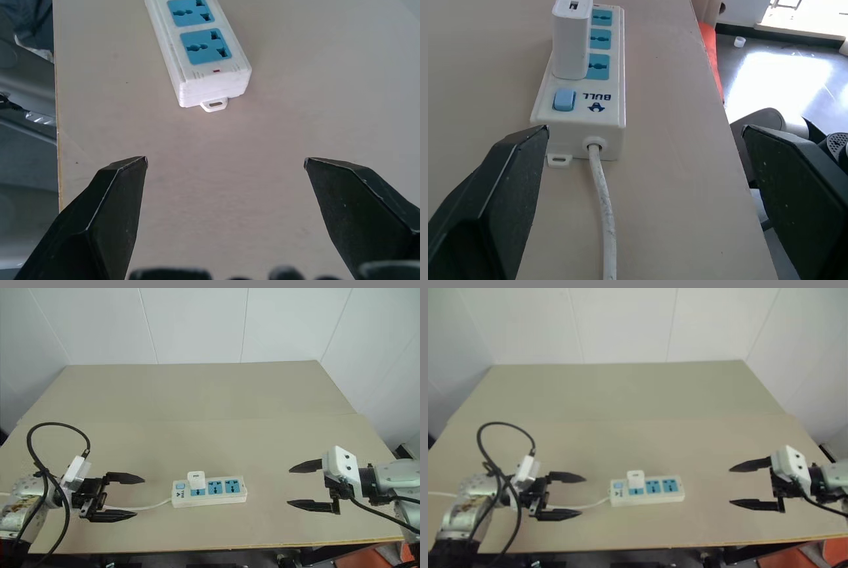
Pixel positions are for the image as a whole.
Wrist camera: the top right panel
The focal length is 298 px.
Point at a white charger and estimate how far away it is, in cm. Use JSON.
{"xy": [570, 34], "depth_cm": 18.1}
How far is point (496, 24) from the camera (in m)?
0.32
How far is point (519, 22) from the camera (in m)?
0.32
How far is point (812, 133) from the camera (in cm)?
34.5
